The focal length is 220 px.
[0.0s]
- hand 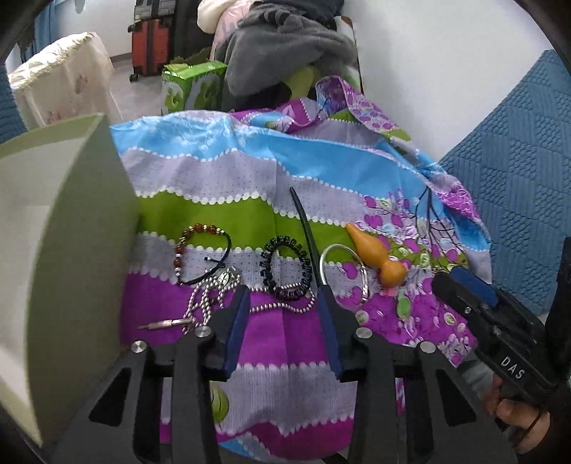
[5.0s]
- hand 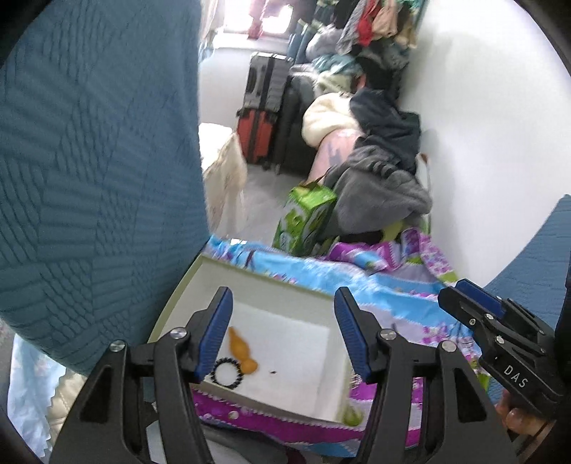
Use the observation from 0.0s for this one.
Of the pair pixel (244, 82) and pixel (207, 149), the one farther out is pixel (244, 82).
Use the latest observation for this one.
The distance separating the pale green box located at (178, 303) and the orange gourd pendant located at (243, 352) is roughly 0.124 m.
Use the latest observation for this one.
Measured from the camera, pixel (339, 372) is 0.246 m away.
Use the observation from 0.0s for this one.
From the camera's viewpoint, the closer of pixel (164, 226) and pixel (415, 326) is pixel (164, 226).
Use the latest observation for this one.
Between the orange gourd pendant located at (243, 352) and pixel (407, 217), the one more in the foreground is the orange gourd pendant located at (243, 352).
